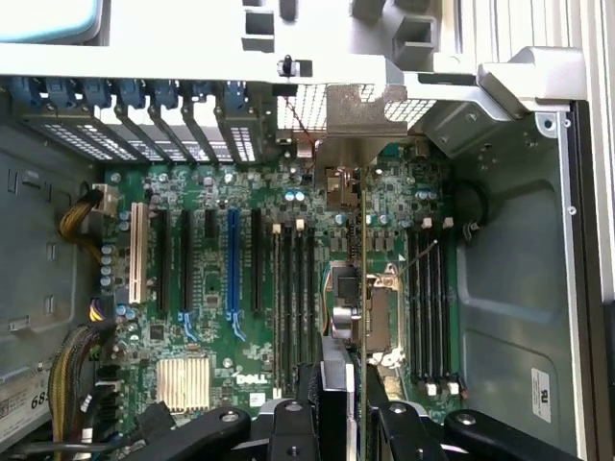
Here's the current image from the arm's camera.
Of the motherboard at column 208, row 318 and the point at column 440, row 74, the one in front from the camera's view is the point at column 440, row 74.
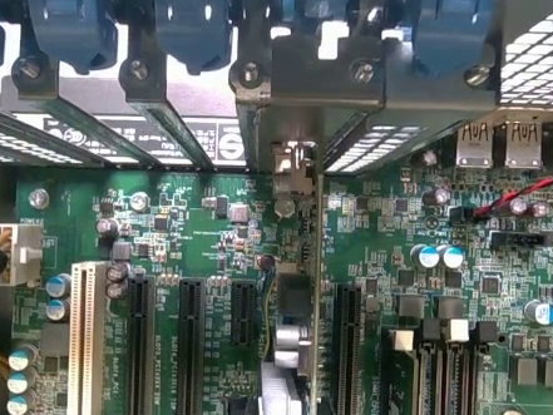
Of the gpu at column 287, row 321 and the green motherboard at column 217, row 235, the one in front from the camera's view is the gpu.
